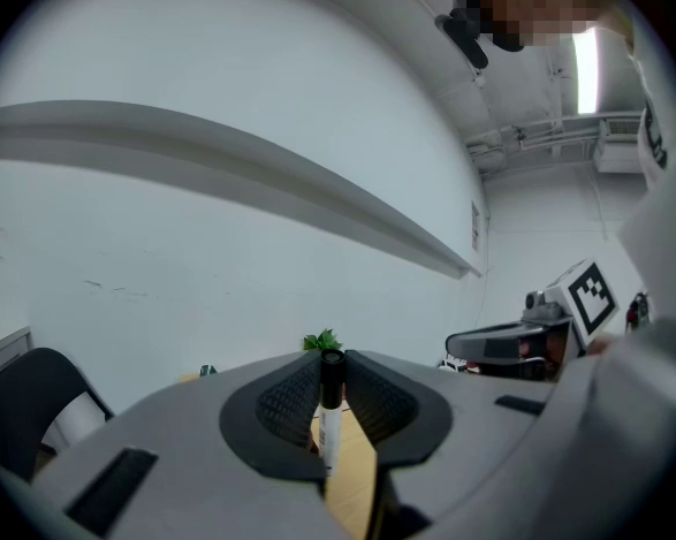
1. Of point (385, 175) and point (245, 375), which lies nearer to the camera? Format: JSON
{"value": "point (245, 375)"}
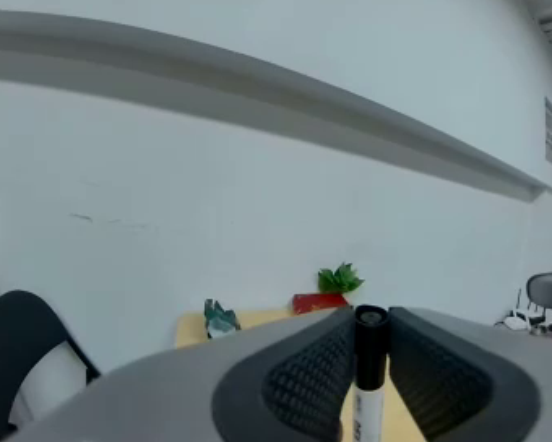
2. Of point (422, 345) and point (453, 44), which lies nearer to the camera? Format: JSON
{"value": "point (422, 345)"}
